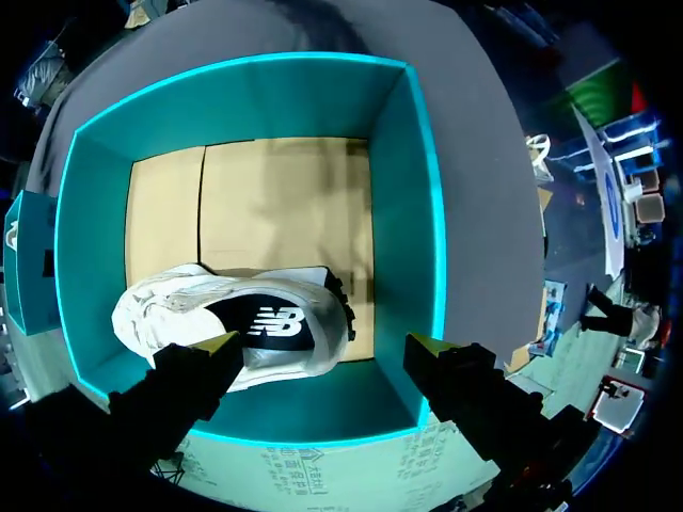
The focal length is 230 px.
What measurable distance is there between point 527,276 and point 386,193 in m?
0.334

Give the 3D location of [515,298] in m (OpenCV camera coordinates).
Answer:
(0.320, 0.075, 0.298)

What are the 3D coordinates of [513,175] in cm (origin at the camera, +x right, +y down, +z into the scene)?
(33.0, -14.7, 29.8)

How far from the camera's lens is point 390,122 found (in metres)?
0.181

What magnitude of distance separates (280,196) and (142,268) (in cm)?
22.2

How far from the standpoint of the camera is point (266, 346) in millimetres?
200

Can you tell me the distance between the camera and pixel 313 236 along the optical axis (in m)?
0.256

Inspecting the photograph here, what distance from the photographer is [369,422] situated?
14.5 centimetres

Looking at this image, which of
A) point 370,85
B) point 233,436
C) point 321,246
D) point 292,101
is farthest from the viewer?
point 321,246

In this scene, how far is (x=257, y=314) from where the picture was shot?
20.4 centimetres

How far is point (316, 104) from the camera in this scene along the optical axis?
0.607 feet

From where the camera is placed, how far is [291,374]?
0.526 feet

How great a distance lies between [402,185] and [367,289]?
5.23 inches

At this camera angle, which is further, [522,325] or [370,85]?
[522,325]

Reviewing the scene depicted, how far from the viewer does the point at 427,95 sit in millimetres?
280

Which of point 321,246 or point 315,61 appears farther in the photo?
point 321,246

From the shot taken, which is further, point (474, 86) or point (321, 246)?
point (474, 86)

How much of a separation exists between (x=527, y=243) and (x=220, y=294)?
1.535 ft

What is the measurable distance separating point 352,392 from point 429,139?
22.8cm

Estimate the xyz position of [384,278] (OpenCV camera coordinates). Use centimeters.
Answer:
(5.2, 2.4, 22.8)

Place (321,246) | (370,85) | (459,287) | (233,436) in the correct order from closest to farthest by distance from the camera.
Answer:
(233,436) → (370,85) → (321,246) → (459,287)

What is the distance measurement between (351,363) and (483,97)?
0.533 metres

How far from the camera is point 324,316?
154 mm
